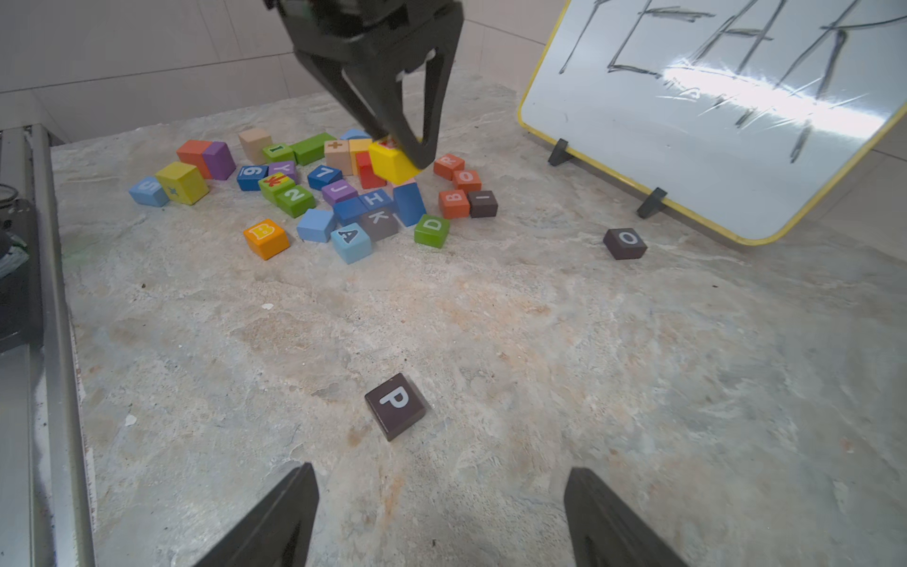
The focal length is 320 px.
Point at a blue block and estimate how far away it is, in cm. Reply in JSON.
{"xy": [351, 241], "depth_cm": 31.2}
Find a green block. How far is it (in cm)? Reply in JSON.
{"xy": [432, 229], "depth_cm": 33.6}
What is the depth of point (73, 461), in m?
0.198
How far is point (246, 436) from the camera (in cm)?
21.2
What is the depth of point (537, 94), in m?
0.461
